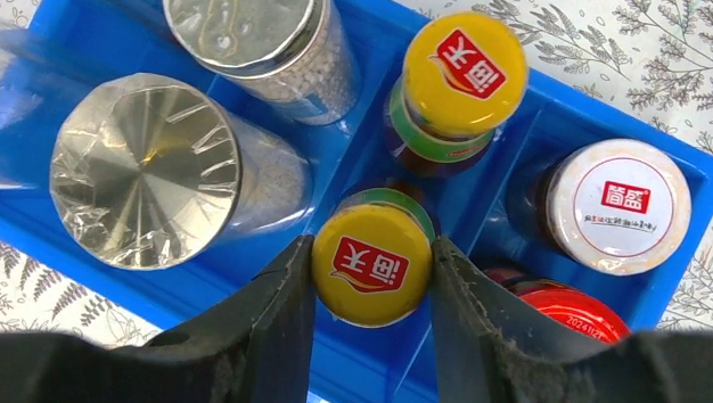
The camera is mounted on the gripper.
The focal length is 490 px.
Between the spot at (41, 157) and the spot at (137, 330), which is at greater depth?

spot at (137, 330)

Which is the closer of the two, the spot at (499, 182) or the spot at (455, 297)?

spot at (455, 297)

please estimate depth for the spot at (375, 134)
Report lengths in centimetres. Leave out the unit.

30.8

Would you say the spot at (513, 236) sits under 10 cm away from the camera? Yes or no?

No.

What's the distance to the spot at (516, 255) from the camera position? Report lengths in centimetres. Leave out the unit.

31.5

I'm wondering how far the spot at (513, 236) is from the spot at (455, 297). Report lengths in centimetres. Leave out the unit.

23.2

